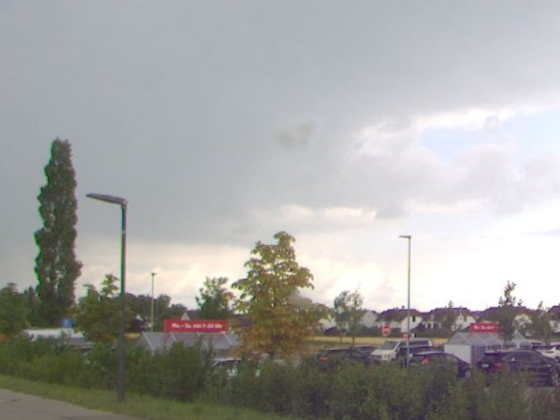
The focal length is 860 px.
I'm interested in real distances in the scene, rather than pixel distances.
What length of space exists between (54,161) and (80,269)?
904cm

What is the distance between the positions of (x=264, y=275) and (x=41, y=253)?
5820 centimetres

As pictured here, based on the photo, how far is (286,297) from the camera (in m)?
24.3

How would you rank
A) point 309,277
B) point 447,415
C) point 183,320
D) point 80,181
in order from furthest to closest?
1. point 80,181
2. point 183,320
3. point 309,277
4. point 447,415

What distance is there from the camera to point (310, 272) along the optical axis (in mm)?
25695

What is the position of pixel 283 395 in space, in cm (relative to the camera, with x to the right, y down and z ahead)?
(10, 399, 1957)

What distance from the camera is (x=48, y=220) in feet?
267

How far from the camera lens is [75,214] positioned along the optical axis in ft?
265

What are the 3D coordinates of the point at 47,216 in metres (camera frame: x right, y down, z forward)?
(-19.05, 0.89, 81.39)

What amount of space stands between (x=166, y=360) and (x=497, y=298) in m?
23.9

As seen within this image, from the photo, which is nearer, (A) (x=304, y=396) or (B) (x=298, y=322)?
(A) (x=304, y=396)

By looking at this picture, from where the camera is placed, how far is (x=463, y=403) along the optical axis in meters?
14.6

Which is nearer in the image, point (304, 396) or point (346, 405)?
point (346, 405)

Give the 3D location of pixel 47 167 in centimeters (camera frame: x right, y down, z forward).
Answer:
(-1901, -315, 8174)

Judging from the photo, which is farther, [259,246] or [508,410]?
[259,246]

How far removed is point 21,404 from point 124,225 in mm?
4117

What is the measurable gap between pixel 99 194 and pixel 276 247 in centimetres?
804

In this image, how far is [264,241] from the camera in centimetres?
2561

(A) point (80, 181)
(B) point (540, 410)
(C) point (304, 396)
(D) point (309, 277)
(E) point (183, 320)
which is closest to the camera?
(B) point (540, 410)

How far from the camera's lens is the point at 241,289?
2485cm

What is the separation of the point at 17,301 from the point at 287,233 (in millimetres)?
29676

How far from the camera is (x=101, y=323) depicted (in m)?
37.6

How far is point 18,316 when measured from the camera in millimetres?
50790
